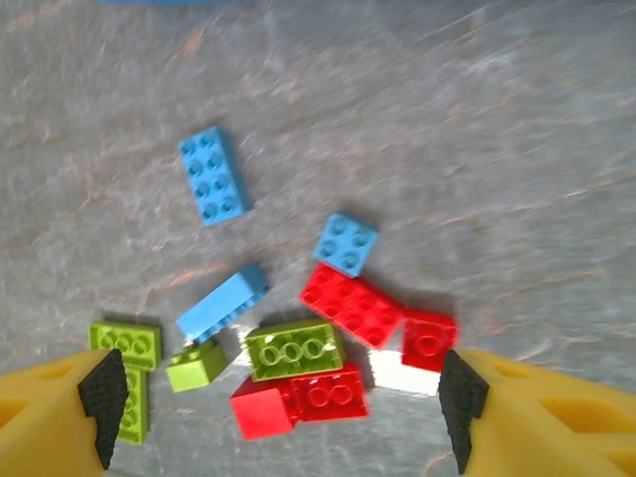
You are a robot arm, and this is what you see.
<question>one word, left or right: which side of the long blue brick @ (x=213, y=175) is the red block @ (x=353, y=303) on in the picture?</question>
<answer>right</answer>
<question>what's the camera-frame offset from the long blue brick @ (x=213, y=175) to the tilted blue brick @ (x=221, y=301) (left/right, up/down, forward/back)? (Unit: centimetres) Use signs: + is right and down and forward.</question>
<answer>0.6, 8.7, -0.7</answer>
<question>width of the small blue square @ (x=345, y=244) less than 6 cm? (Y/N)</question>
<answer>Y</answer>
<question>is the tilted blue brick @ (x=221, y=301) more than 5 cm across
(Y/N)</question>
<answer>N</answer>
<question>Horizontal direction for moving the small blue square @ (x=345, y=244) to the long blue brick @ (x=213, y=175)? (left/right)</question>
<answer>left</answer>
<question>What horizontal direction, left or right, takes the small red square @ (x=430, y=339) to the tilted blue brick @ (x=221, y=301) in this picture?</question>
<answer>left</answer>
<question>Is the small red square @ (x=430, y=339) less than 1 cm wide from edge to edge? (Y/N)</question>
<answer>N</answer>
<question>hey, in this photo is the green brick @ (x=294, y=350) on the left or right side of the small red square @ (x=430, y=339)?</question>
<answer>left</answer>
